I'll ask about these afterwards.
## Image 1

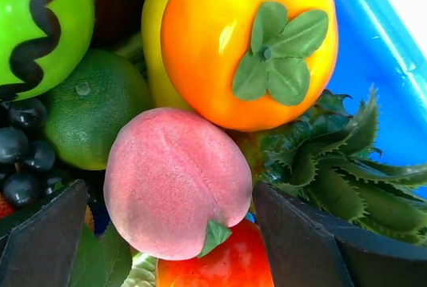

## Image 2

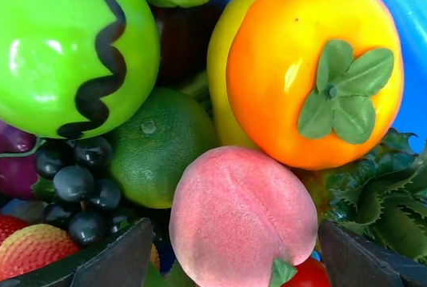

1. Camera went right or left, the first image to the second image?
Left
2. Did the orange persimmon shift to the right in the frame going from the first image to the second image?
Yes
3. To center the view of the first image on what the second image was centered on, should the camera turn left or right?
Left
